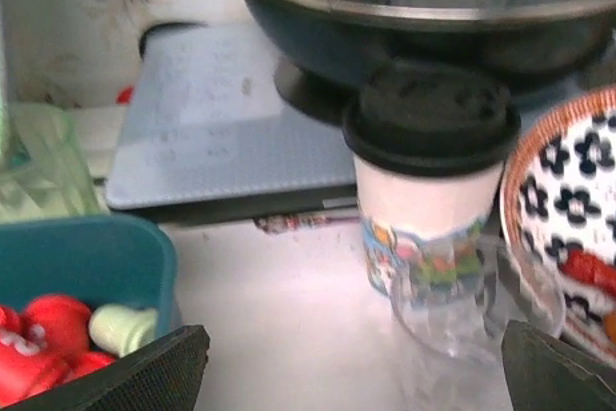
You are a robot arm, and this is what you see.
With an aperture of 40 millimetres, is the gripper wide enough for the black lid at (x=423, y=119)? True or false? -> false
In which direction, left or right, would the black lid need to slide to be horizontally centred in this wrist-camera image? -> left
